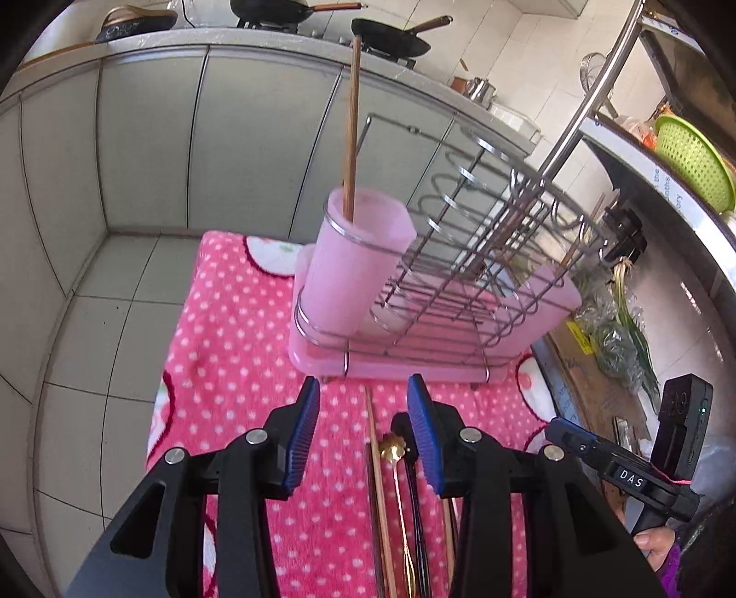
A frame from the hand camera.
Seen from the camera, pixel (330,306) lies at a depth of 213 millimeters.
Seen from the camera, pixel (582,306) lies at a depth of 505 millimeters.
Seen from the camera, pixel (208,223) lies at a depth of 884 millimeters.
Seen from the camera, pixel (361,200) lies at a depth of 184 millimeters.
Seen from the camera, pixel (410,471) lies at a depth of 238 millimeters.
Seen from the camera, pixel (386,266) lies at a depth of 184 millimeters.
